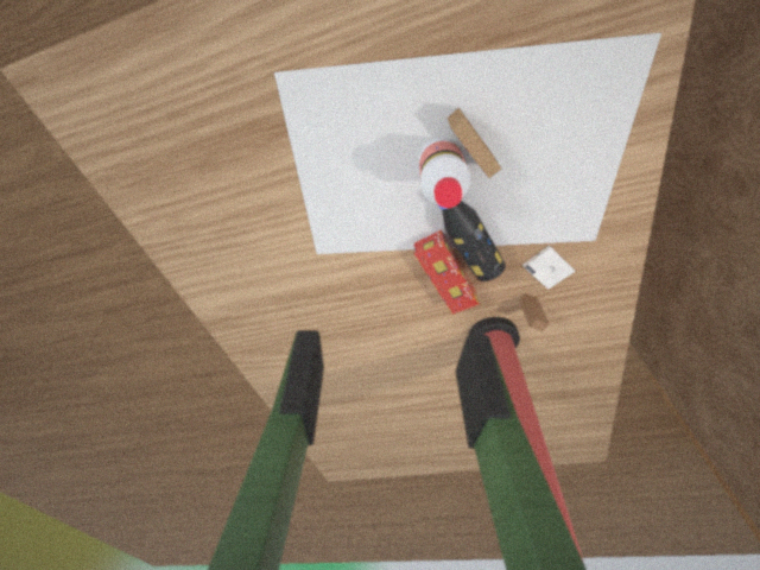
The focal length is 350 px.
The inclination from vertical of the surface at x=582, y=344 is 90°.
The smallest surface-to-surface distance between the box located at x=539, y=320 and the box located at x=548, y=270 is 2.7 centimeters.
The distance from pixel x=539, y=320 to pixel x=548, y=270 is 8.0 centimeters.
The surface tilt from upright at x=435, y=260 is 90°.
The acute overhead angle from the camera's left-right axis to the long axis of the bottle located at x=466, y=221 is 55°.
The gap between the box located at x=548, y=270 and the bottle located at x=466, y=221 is 4.3 centimeters.
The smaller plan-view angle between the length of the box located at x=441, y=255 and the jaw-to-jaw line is 56°.
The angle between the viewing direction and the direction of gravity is 38°.
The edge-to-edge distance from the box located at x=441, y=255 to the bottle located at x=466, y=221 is 0.9 centimeters.
